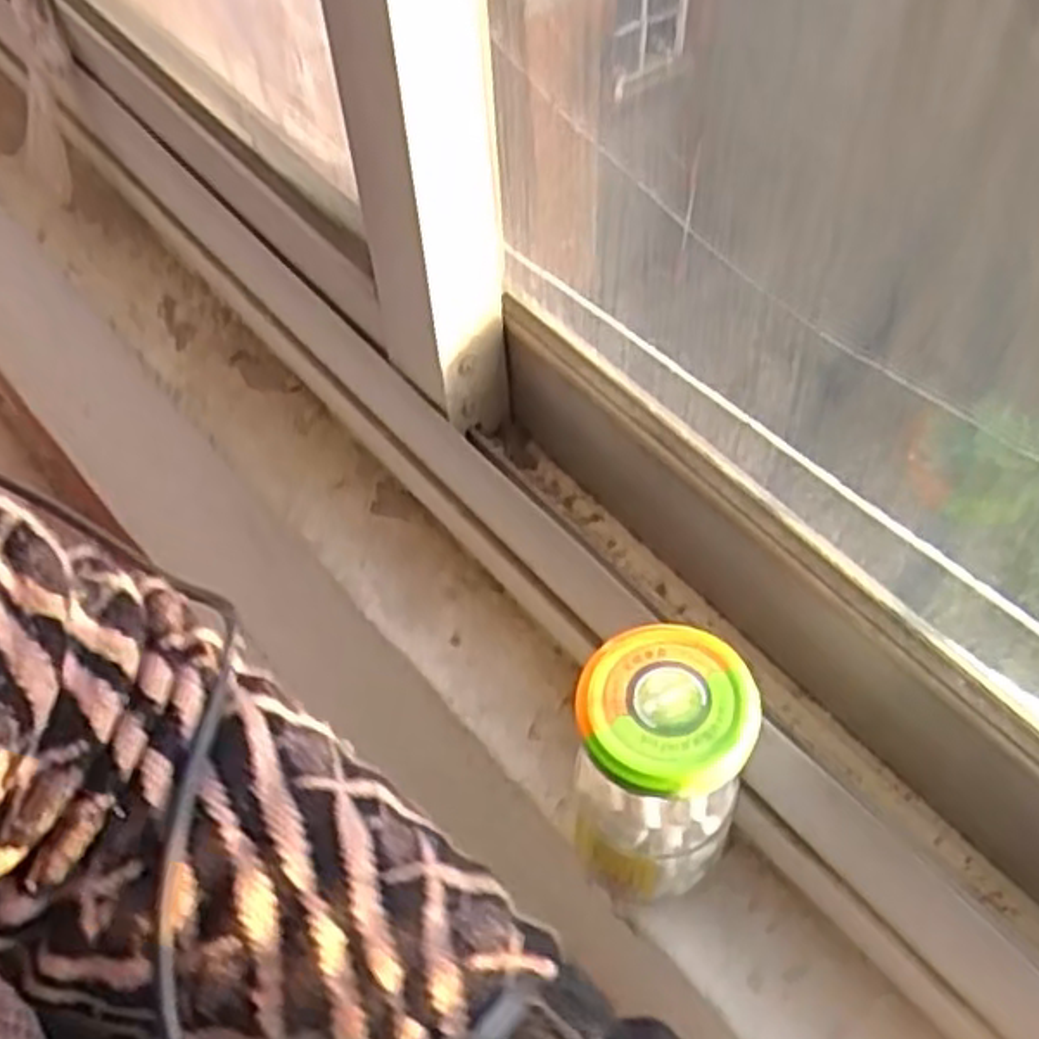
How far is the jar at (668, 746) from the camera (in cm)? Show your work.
Opposite edges: (653, 622), (652, 903)
True size ≈ 10.1 cm
Apparent size = √((653 - 652)² + (903 - 622)²) = 281 px
Focal length ≈ 1060 px
Depth = focal length · true size / apparent size = 1060 · 10.1 / 281 = 38.1 cm
